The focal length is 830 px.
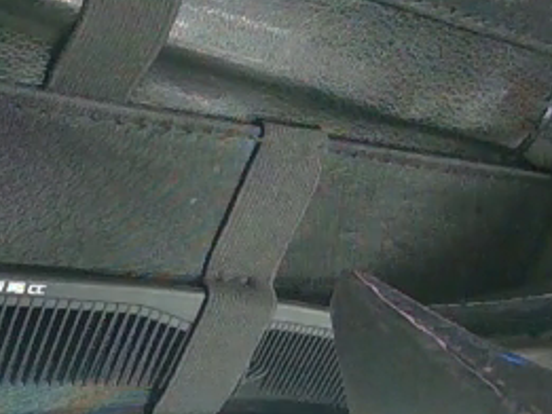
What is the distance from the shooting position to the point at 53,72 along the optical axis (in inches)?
5.64

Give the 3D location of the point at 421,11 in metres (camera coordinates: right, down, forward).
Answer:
(0.029, -0.040, 0.176)

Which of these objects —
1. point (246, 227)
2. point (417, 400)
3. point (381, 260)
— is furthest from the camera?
point (381, 260)

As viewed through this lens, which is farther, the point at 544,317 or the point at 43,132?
the point at 544,317

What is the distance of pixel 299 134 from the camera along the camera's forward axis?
0.182 meters

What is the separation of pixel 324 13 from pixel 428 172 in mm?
62

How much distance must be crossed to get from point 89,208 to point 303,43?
0.177 ft

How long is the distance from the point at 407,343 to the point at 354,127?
8.2cm

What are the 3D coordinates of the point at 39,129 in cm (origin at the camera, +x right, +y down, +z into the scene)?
(-4.3, -1.4, 14.6)

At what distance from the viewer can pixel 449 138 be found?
0.213 metres

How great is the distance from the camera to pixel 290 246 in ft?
0.652

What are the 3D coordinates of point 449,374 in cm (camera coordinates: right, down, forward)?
(2.0, 2.0, 10.4)

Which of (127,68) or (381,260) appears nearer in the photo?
(127,68)

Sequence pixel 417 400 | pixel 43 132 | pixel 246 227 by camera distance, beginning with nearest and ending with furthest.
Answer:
pixel 417 400, pixel 43 132, pixel 246 227

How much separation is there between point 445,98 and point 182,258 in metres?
0.072

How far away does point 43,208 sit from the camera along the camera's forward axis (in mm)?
155

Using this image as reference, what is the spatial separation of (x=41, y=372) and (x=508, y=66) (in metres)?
0.129

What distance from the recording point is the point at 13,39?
137mm

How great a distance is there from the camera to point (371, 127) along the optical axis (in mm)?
196

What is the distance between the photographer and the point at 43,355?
17.3cm

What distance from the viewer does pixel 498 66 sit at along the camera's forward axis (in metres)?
0.204

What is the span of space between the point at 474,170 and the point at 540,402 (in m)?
0.135
